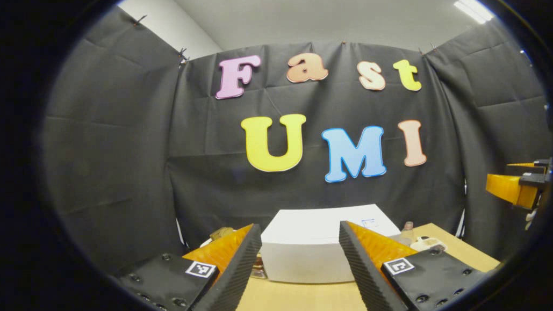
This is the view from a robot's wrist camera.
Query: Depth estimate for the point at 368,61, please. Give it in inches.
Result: 35.6 in
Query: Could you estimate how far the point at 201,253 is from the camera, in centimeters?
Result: 9.2 cm
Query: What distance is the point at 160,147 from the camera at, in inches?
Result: 32.3 in
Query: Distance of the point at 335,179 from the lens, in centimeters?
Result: 84.9 cm
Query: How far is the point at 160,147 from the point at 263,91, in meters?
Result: 0.718 m
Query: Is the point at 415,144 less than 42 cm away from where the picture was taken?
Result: No
